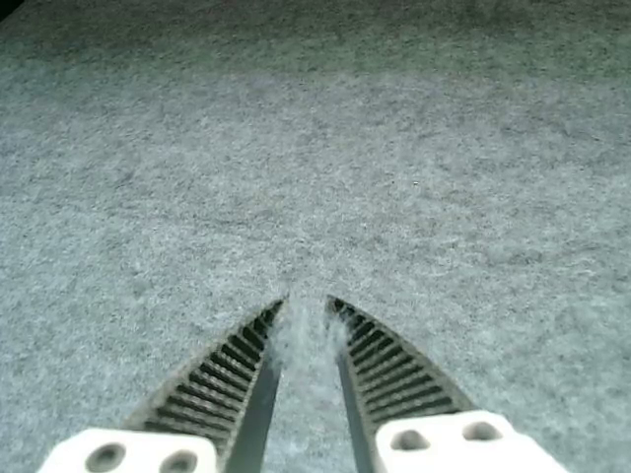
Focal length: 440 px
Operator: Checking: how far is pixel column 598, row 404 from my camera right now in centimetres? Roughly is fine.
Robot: 16cm
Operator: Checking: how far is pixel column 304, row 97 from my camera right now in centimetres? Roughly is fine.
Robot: 30cm
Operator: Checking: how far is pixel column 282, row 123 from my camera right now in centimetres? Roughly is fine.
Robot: 29cm
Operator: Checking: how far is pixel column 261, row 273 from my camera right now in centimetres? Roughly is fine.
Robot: 22cm
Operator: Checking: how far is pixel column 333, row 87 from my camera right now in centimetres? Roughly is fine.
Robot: 30cm
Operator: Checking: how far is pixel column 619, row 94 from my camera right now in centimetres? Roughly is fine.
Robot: 25cm
